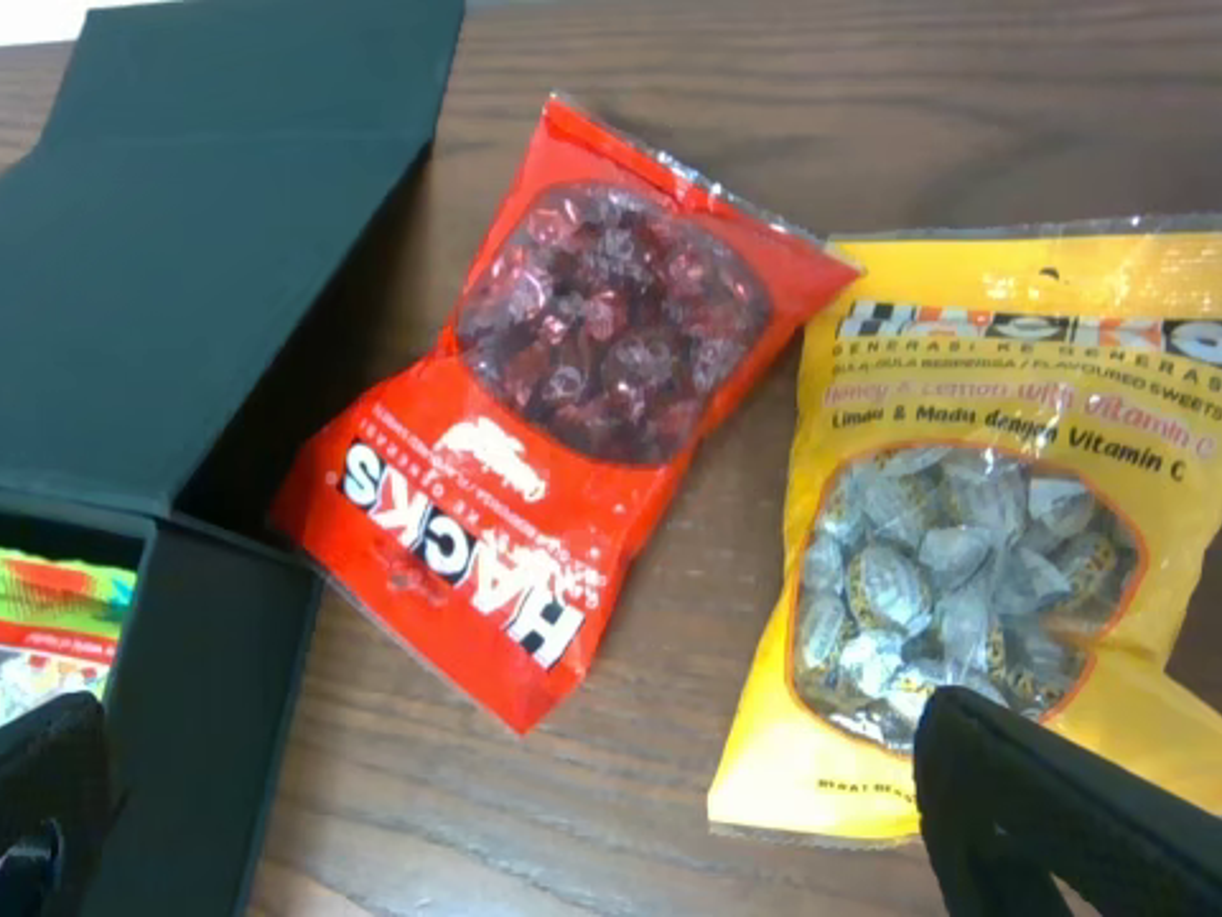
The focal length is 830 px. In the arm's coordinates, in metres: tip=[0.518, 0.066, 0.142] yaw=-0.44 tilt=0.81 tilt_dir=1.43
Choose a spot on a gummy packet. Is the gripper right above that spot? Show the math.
Gummy packet: at (472, 500)
Going straight down, the gripper lands at: (661, 747)
Offset right in the picture ≈ -0.045 m
Offset up in the picture ≈ 0.066 m
Picture right, in the arm's axes = (cos(yaw), sin(yaw)) = (cos(-0.44), sin(-0.44)) = (0.905, -0.426)
Picture up, in the arm's axes = (-sin(yaw), cos(yaw)) = (0.426, 0.905)
Move = offset right * picture right + offset up * picture up = -0.045 * (0.905, -0.426) + 0.066 * (0.426, 0.905) = (-0.013, 0.079) m
Goal = tip + move = (0.518, 0.066) + (-0.013, 0.079) = (0.505, 0.145) m
Distance to move = sqrt((-0.013)^2 + 0.079^2) = 0.080 m
Lined up (within 0.02 m)? 0.080 >= 0.02, so no
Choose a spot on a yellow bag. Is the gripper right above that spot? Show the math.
Yellow bag: at (1050, 365)
Going straight down, the gripper lands at: (661, 747)
Offset right in the picture ≈ 0.103 m
Offset up in the picture ≈ 0.088 m
Picture right, in the arm's axes = (cos(yaw), sin(yaw)) = (cos(-0.44), sin(-0.44)) = (0.905, -0.426)
Picture up, in the arm's axes = (-sin(yaw), cos(yaw)) = (0.426, 0.905)
Move = offset right * picture right + offset up * picture up = 0.103 * (0.905, -0.426) + 0.088 * (0.426, 0.905) = (0.131, 0.036) m
Goal = tip + move = (0.518, 0.066) + (0.131, 0.036) = (0.649, 0.102) m
Distance to move = sqrt(0.131^2 + 0.036^2) = 0.136 m
Lined up (within 0.02 m)? 0.136 >= 0.02, so no
